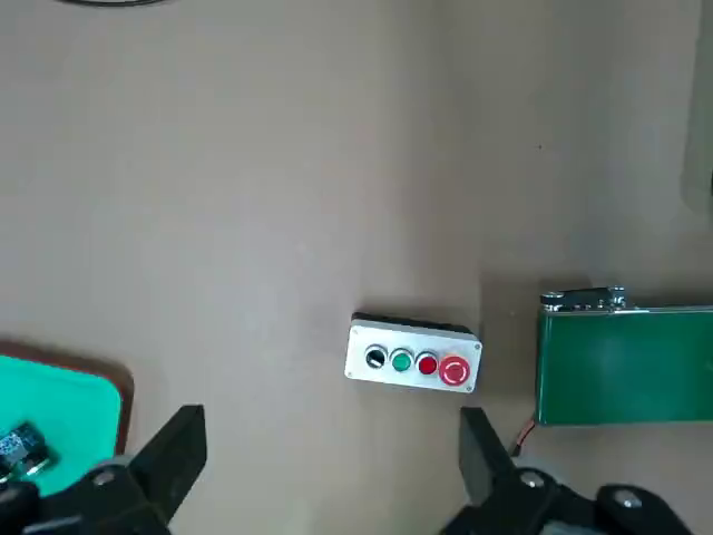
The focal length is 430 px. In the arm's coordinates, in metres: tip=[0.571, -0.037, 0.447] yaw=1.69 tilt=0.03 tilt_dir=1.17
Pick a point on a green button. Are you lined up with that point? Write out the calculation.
Green button: at (402, 361)
Going straight down, the gripper lands at: (348, 264)
Error right in the image: about 0.068 m
Error up in the image: about -0.115 m
Image right, in the arm's axes = (cos(yaw), sin(yaw)) = (cos(1.69), sin(1.69)) = (-0.119, 0.993)
Image up, in the arm's axes = (-sin(yaw), cos(yaw)) = (-0.993, -0.119)
Move = error right * image right + error up * image up = 0.068 * (-0.119, 0.993) + (-0.115) * (-0.993, -0.119) = (0.106, 0.081) m
Goal = tip + move = (0.571, -0.037) + (0.106, 0.081) = (0.677, 0.044) m
Distance to move = sqrt(0.106^2 + 0.081^2) = 0.133 m
Lined up (within 0.02 m)? 0.133 >= 0.02, so no
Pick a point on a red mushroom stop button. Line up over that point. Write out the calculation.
Red mushroom stop button: at (453, 370)
Going straight down, the gripper lands at: (348, 264)
Error right in the image: about 0.131 m
Error up in the image: about -0.124 m
Image right, in the arm's axes = (cos(yaw), sin(yaw)) = (cos(1.69), sin(1.69)) = (-0.119, 0.993)
Image up, in the arm's axes = (-sin(yaw), cos(yaw)) = (-0.993, -0.119)
Move = error right * image right + error up * image up = 0.131 * (-0.119, 0.993) + (-0.124) * (-0.993, -0.119) = (0.108, 0.145) m
Goal = tip + move = (0.571, -0.037) + (0.108, 0.145) = (0.679, 0.108) m
Distance to move = sqrt(0.108^2 + 0.145^2) = 0.181 m
Lined up before the move (within 0.02 m)? 0.181 >= 0.02, so no
